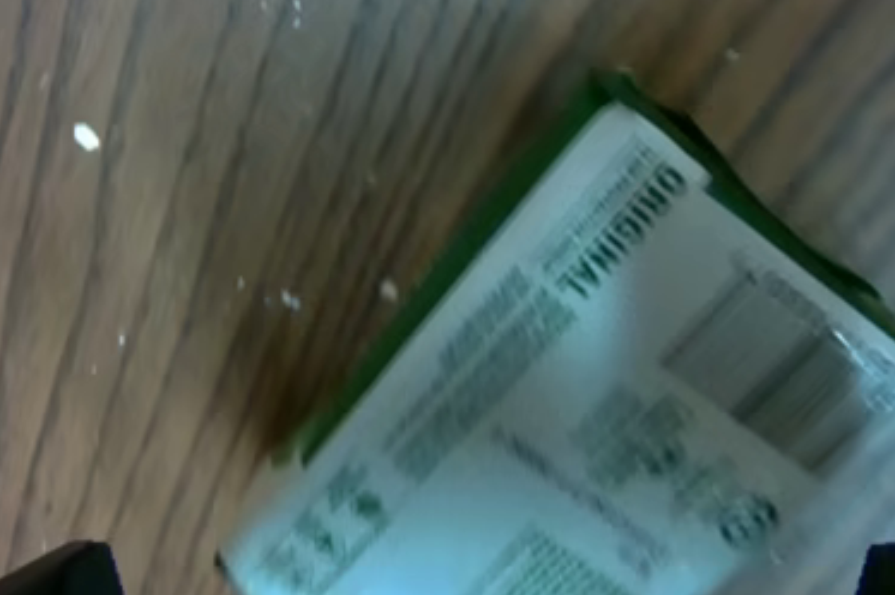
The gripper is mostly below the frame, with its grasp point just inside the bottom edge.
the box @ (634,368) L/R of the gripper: right
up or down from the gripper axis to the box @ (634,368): up
